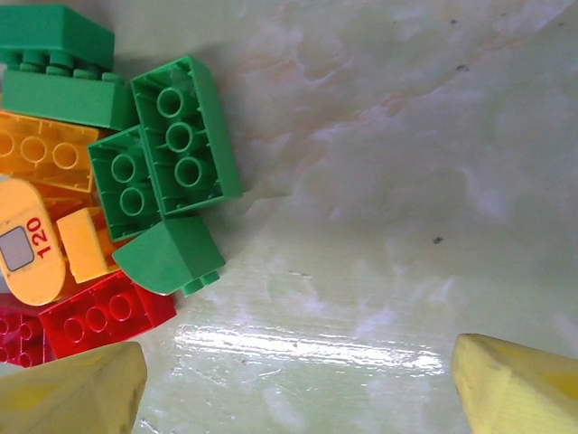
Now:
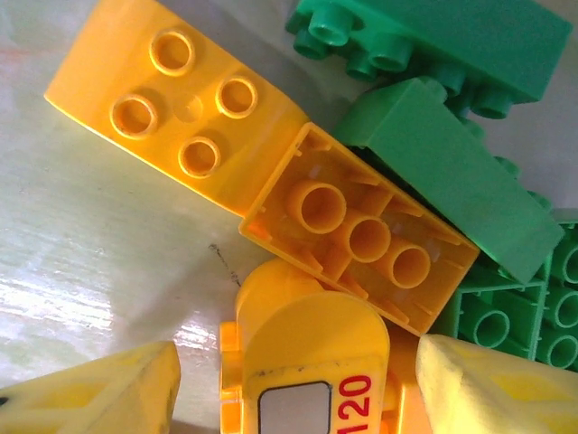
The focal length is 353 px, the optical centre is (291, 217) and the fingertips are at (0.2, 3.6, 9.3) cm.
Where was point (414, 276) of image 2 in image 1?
[71, 159]
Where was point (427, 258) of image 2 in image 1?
[72, 146]
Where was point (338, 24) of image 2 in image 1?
out of view
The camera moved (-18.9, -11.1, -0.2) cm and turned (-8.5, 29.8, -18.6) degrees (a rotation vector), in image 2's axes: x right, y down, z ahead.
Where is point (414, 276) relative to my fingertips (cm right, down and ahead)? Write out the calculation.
In image 1: (71, 159)
Lens distortion: small
Without the rotation = (71, 159) rotated by (8.5, -29.8, 18.6) degrees = (-318, -142)
Disparity in x = -318 - 414 = -732 px
Pixels from centre = -318 - 291 = -609 px
Depth = (focal length * move right - pixels from centre * move ahead) / disparity = (353 * (-18.9) - (-609) * (-0.2)) / (-732) = (-6671.7 - 121.8) / (-732) = -6793.5 / (-732) = 9.3 cm
Right of the camera = (x - centre x) * depth / focal length = (414 - 291) * 9.3 / 353 = 3.2 cm
Down from the camera = (y - centre y) * depth / focal length = (276 - 217) * 9.3 / 353 = 1.6 cm
Offset = (right, down, depth) - fingertips = (3.2, 1.6, 9.3) - (0.2, 3.6, 9.3) = (3.0, -2.0, 0.0) cm
Between the fingers? no
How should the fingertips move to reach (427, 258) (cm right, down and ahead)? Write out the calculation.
In image 1: (72, 146)
Lens distortion: small
Without the rotation = (72, 146) rotated by (8.5, -29.8, 18.6) degrees = (-309, -165)
Disparity in x = -309 - 427 = -736 px
Pixels from centre = -309 - 291 = -600 px
Depth = (focal length * move right - pixels from centre * move ahead) / disparity = (353 * (-18.9) - (-600) * (-0.2)) / (-736) = (-6671.7 - 120) / (-736) = -6791.7 / (-736) = 9.2 cm
Right of the camera = (x - centre x) * depth / focal length = (427 - 291) * 9.2 / 353 = 3.5 cm
Down from the camera = (y - centre y) * depth / focal length = (258 - 217) * 9.2 / 353 = 1.1 cm
Offset = (right, down, depth) - fingertips = (3.5, 1.1, 9.2) - (0.2, 3.6, 9.3) = (3.3, -2.5, -0.1) cm
Between the fingers? no
